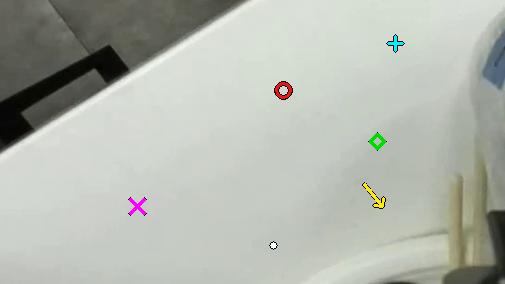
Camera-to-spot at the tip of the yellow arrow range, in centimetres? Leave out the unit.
27.3
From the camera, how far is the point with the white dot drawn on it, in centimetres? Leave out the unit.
28.4
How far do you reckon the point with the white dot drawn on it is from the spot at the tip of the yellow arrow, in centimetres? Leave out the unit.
4.9
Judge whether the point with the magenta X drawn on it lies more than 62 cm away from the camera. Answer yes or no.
no
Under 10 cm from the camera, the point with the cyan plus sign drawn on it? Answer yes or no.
no
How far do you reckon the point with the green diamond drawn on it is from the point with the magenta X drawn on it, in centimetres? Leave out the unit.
10.0
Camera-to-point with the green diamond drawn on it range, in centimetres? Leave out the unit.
26.6
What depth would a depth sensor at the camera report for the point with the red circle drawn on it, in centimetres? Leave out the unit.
26.5
